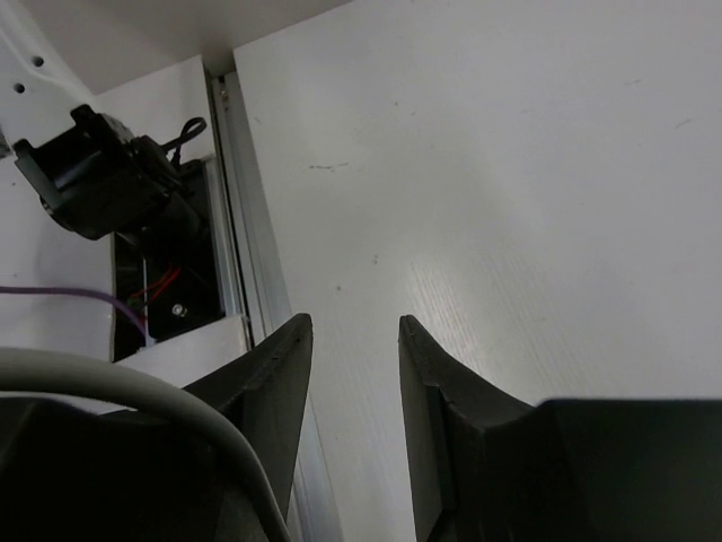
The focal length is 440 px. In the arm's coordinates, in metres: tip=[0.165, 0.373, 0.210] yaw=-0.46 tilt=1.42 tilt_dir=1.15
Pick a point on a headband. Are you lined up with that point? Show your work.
Headband: at (169, 401)
Where the gripper would land if it went straight down: (422, 434)
Gap right in the picture: about -0.004 m
Gap up in the picture: about -0.046 m (measured in the arm's xy plane; from this camera angle, the point appears above the landing spot)
Picture right, in the arm's axes = (cos(yaw), sin(yaw)) = (cos(-0.46), sin(-0.46)) = (0.896, -0.444)
Picture up, in the arm's axes = (-sin(yaw), cos(yaw)) = (0.444, 0.896)
Move = gap right * picture right + gap up * picture up = -0.004 * (0.896, -0.444) + (-0.046) * (0.444, 0.896) = (-0.024, -0.039) m
Goal = tip + move = (0.165, 0.373) + (-0.024, -0.039) = (0.141, 0.334) m
Length of the move = sqrt((-0.024)^2 + (-0.039)^2) = 0.046 m
Lined up (within 0.02 m)? 0.046 >= 0.02, so no
